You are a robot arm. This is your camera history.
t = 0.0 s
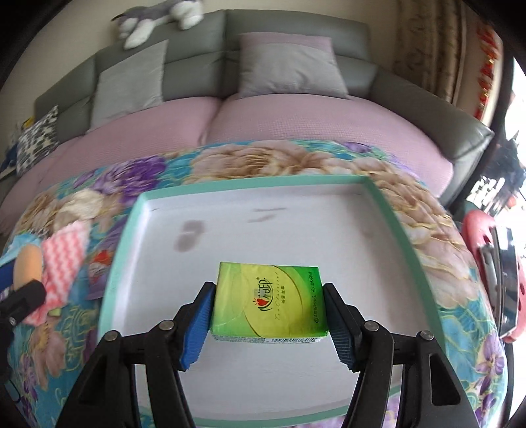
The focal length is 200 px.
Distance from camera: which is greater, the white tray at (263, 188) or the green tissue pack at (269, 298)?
The white tray

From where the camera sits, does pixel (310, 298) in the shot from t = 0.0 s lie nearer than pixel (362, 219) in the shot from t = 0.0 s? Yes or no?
Yes

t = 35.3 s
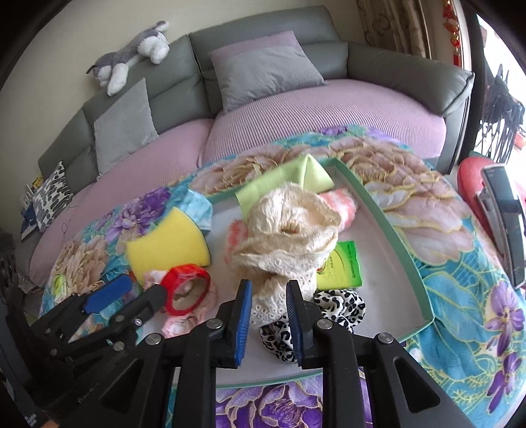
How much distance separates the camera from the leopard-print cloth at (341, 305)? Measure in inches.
4.9 inches

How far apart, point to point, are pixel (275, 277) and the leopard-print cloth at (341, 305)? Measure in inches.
2.2 inches

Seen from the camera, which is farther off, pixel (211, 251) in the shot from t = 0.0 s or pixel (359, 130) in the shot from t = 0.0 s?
Pixel (359, 130) in the shot from t = 0.0 s

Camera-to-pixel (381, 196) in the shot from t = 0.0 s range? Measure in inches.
8.3 inches

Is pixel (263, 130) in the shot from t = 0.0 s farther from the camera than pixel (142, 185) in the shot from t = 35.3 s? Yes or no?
No

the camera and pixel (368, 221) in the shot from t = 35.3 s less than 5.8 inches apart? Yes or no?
No

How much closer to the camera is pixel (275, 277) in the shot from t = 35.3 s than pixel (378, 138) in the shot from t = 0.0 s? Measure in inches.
9.8 inches

